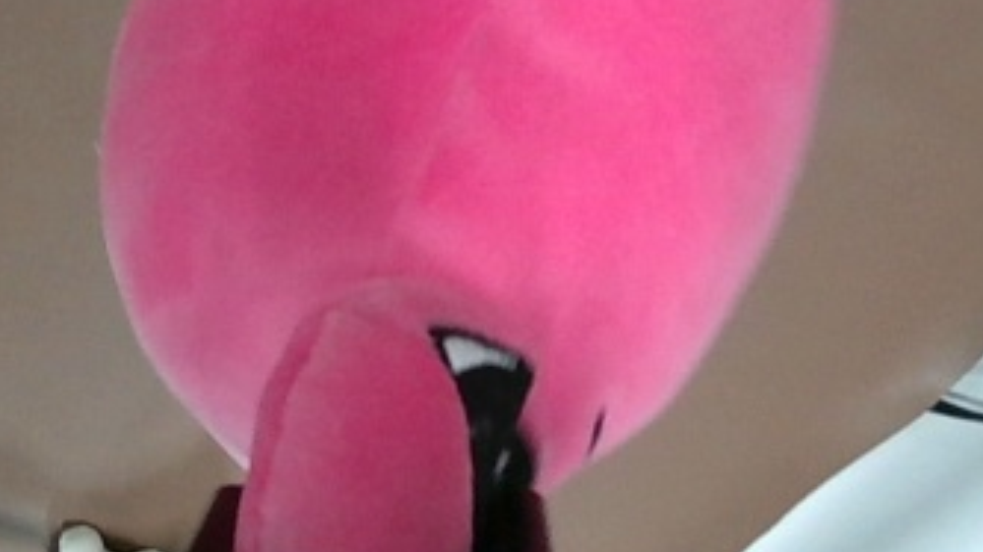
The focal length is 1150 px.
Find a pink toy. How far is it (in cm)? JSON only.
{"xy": [476, 39], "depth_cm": 17.4}
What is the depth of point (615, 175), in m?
0.174
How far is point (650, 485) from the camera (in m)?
0.955
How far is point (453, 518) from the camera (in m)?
0.135
